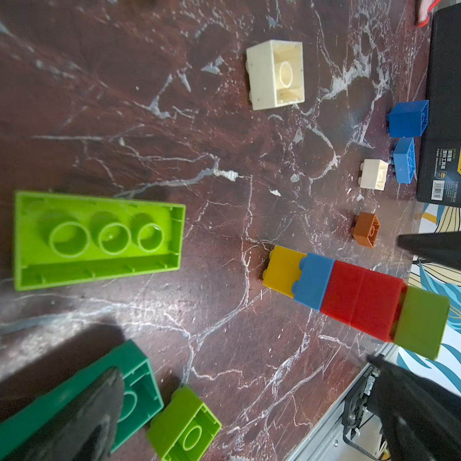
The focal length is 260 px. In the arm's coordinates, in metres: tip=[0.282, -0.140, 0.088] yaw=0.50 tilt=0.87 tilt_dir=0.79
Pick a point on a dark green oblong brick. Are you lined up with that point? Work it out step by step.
Dark green oblong brick: at (136, 379)
Where the gripper would land if lowered vertically: (150, 304)
Gap right in the picture: about -0.020 m
Gap up in the picture: about -0.020 m
Picture right, in the arm's axes = (cos(yaw), sin(yaw)) = (cos(0.50), sin(0.50)) = (0.878, 0.479)
Picture up, in the arm's axes = (-sin(yaw), cos(yaw)) = (-0.479, 0.878)
Move = gap right * picture right + gap up * picture up = -0.020 * (0.878, 0.479) + (-0.020) * (-0.479, 0.878) = (-0.008, -0.027) m
Goal = tip + move = (0.282, -0.140) + (-0.008, -0.027) = (0.274, -0.167) m
Length of the move = sqrt((-0.008)^2 + (-0.027)^2) = 0.028 m
Lined up (within 0.02 m)? 0.028 >= 0.02, so no
